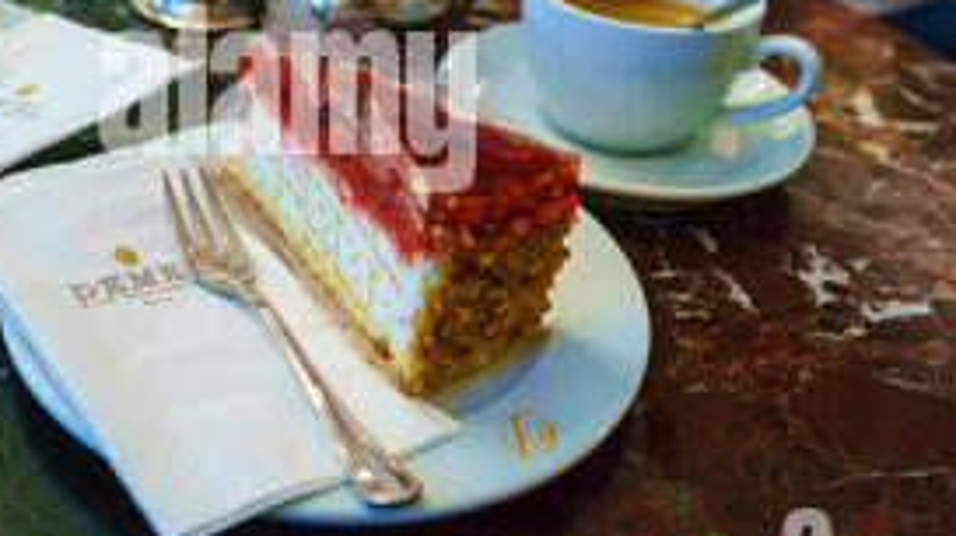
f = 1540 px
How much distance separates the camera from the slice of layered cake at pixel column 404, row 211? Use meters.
0.436 m
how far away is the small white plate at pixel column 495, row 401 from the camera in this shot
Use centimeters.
43.4 cm
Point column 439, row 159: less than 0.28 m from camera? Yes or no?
no
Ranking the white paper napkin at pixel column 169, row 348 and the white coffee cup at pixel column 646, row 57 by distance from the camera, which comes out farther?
the white coffee cup
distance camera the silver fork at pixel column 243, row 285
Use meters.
0.467 m
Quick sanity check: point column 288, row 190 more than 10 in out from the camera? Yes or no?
yes
